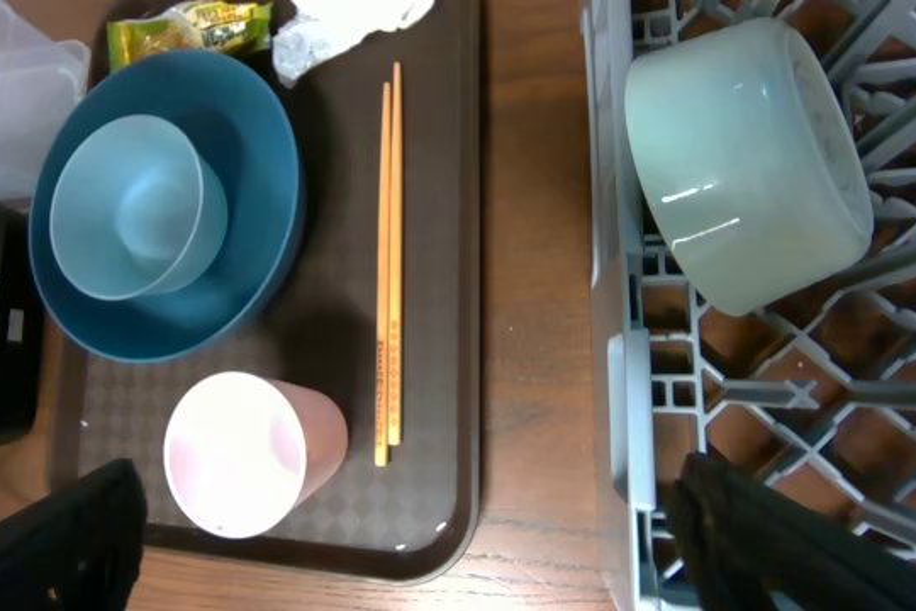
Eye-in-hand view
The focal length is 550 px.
If the brown tray at pixel [382, 526] moves to the left, does it get farther from the gripper?
yes
After a forward step of 20 centimeters, would the gripper's fingertips sit short of the tissue at pixel [329, 26]?
yes
Where is the brown tray at pixel [382, 526] relative to the yellow-green snack wrapper at pixel [184, 33] in the image, left or right?
right
Someone wants to drag the tissue at pixel [329, 26] to the yellow-green snack wrapper at pixel [184, 33]. Do they drag it right or left in the picture?
left
